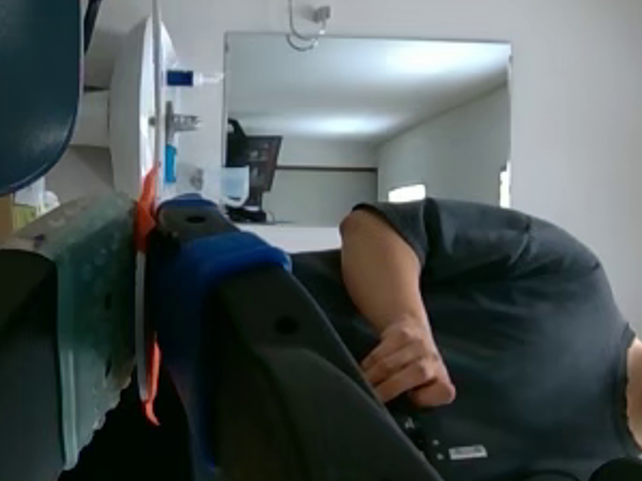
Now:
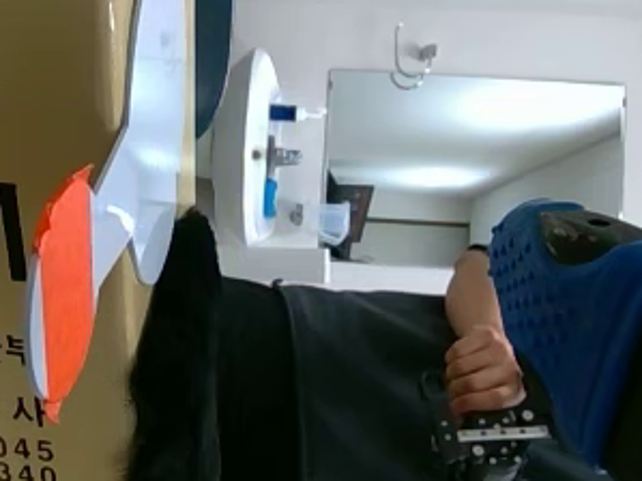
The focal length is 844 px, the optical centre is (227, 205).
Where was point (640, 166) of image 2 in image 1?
[526, 120]
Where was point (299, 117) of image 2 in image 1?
[196, 82]
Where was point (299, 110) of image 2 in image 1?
[196, 75]
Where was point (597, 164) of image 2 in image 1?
[491, 111]
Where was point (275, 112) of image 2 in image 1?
[172, 77]
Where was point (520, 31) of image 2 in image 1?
out of view
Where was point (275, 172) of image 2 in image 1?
[174, 138]
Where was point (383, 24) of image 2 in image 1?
out of view
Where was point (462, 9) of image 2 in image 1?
out of view
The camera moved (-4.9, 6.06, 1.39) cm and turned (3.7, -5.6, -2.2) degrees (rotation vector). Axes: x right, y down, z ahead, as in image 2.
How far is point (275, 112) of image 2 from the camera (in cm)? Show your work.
In image 1: (172, 77)
Lens distortion: small
Corrected for the turn = (172, 77) rotated by (-3.7, 5.6, 2.2) degrees = (259, 132)
Shift in y = 132 − 112 = 20 px
Pixels from centre = 132 − 205 = -73 px
Depth = (focal length × move down − pixels from centre × move ahead) ÷ shift = (844 × 6.06 − (-73) × 1.39) ÷ 20 = (5114.64 − (-101.47)) ÷ 20 = 5216.11 ÷ 20 = 260.8 cm
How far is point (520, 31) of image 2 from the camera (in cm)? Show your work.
In image 1: out of view, so can't triangulate
Depth by eye ≈ 259.3 cm
